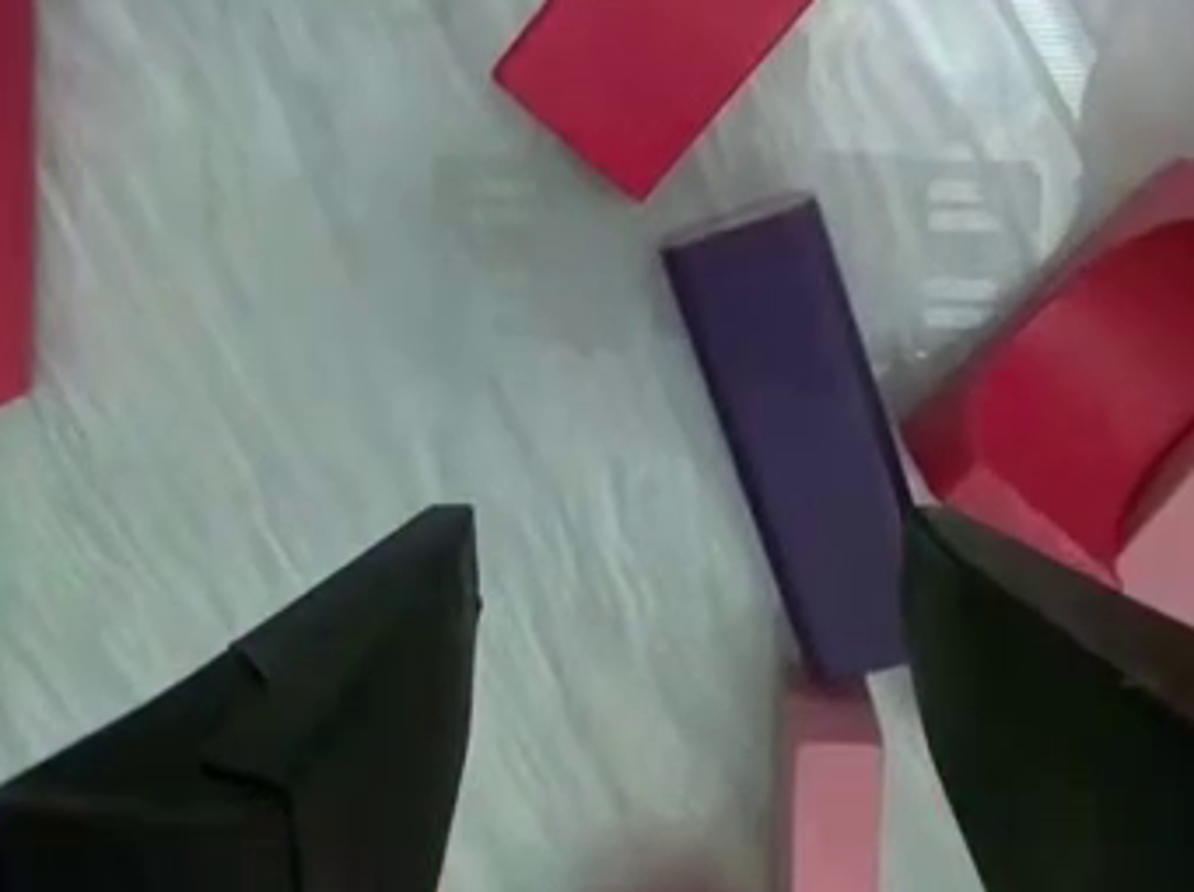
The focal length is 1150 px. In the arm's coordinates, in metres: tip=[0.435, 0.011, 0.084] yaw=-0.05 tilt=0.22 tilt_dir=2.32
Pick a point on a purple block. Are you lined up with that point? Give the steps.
Purple block: pixel (758, 288)
Where the gripper would land: (727, 389)
Offset right in the picture ≈ 0.004 m
Offset up in the picture ≈ 0.015 m
Picture right, in the arm's axes = (cos(yaw), sin(yaw)) = (cos(-0.05), sin(-0.05)) = (0.999, -0.050)
Picture up, in the arm's axes = (-sin(yaw), cos(yaw)) = (0.050, 0.999)
Move = offset right × picture right + offset up × picture up = 0.004 × (0.999, -0.050) + 0.015 × (0.050, 0.999) = (0.005, 0.015) m
Goal = tip + move = (0.435, 0.011) + (0.005, 0.015) = (0.440, 0.026) m
Length of the move = √(0.005² + 0.015²) = 0.016 m
Lined up (within 0.02 m)? 0.016 < 0.02, so yes
